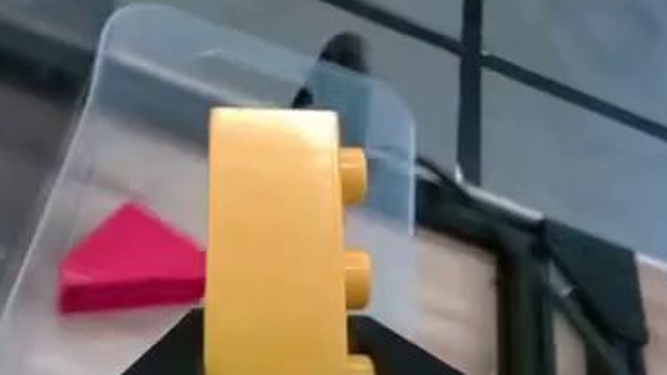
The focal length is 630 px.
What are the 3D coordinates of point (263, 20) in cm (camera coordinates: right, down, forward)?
(-19.7, -45.9, 176.4)

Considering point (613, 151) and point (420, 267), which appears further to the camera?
point (613, 151)

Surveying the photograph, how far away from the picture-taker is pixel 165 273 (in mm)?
251

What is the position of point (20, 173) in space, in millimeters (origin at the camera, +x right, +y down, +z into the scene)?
(-150, -8, 284)

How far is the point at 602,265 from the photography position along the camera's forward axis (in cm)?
38.7

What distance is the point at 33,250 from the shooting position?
243 millimetres

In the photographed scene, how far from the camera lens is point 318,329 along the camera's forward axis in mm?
85

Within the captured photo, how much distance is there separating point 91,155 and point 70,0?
72 millimetres

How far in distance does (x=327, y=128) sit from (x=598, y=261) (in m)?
0.330

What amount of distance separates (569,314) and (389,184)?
12.1cm

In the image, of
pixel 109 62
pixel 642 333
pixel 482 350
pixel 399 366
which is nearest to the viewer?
pixel 399 366

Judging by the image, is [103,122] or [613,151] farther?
[613,151]

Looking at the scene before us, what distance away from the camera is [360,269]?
0.092 meters

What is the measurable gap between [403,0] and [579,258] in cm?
181.2

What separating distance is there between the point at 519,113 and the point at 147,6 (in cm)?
184.7

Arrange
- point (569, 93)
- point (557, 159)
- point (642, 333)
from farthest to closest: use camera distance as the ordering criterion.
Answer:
point (569, 93) → point (557, 159) → point (642, 333)

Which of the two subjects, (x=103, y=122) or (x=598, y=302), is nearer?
(x=103, y=122)

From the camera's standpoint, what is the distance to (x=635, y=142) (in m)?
2.159

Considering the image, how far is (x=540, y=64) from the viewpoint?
2.191 metres

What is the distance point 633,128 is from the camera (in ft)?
7.205

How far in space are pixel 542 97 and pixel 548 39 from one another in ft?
1.011

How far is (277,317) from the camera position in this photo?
85 millimetres

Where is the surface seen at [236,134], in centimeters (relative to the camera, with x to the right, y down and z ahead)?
(-1.5, -0.8, 9.4)
